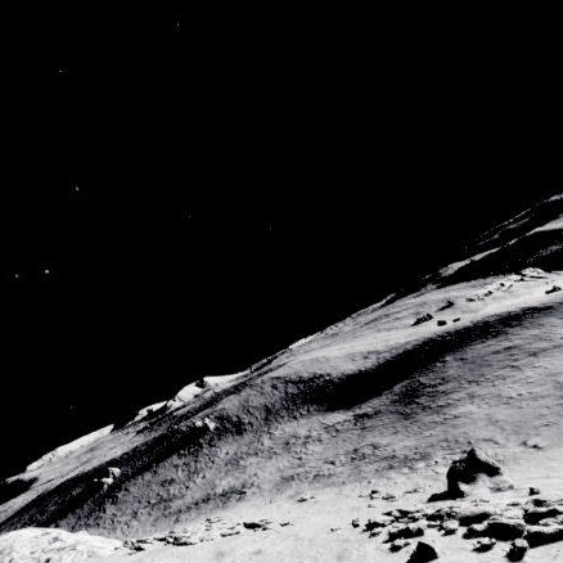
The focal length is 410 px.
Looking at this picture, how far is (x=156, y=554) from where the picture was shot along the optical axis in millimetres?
19724

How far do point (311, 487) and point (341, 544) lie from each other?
2822 centimetres

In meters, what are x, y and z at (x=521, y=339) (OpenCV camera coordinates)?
(34.54, 8.71, 55.70)

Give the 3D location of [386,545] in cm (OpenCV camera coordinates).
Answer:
(367, 928, 1301)

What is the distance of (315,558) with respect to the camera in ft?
43.7

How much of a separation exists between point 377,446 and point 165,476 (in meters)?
49.5

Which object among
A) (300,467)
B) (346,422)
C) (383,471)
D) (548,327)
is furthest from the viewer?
(346,422)

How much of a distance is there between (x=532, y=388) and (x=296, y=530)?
92.9 ft

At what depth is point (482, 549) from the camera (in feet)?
35.3

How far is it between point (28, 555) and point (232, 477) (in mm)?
42576

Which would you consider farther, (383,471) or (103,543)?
(383,471)

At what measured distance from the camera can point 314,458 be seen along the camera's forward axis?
2098 inches

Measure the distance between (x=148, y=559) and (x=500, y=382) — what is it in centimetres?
3939

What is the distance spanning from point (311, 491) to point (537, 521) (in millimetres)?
29867

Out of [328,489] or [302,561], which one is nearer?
[302,561]

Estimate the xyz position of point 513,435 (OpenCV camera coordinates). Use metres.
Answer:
(17.41, 11.62, 28.17)

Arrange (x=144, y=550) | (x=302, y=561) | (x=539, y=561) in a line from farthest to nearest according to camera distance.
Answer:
(x=144, y=550) > (x=302, y=561) > (x=539, y=561)

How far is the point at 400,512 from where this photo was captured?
17.1 m

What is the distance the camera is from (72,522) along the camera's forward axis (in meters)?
73.4

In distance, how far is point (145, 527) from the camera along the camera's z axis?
57465 millimetres

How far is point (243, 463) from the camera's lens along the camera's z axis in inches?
2641

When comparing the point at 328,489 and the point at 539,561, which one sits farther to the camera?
the point at 328,489

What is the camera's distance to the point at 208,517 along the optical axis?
1812 inches
